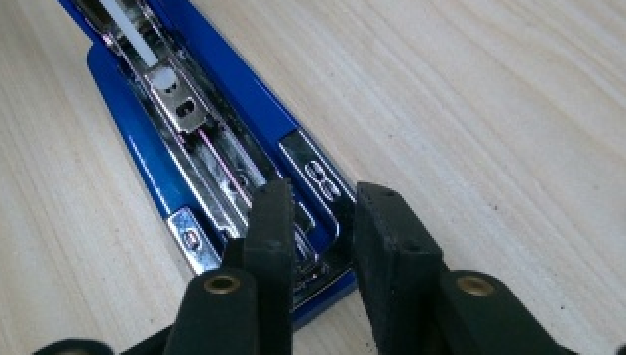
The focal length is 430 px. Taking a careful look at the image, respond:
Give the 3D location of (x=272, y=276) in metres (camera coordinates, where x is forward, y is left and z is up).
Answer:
(0.071, 0.007, -0.016)

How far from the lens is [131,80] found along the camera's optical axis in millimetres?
153

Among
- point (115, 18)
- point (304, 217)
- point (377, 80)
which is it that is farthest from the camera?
point (377, 80)

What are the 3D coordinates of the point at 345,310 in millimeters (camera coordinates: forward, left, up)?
(137, -10, -42)

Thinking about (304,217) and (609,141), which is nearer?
(304,217)

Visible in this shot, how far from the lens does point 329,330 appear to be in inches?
5.31

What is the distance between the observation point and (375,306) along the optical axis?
0.085 metres

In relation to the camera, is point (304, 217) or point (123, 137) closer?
point (304, 217)

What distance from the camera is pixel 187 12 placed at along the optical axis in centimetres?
16.9

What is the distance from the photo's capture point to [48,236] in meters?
0.152

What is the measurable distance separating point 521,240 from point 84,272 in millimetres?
149

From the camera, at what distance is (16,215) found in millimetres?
156

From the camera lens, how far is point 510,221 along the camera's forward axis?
0.470ft

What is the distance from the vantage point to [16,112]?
0.172 meters

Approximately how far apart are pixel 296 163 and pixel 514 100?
0.083m

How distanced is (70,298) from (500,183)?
153 millimetres

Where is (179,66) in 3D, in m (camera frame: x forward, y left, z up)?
(0.150, 0.047, 0.039)

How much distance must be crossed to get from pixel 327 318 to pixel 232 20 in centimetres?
12.4

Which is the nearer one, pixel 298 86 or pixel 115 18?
pixel 115 18

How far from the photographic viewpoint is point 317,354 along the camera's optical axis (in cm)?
13.3

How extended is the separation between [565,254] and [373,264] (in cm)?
8.5

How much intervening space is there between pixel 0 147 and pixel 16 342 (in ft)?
0.255

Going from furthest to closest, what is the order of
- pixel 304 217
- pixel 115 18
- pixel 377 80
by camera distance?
pixel 377 80, pixel 115 18, pixel 304 217
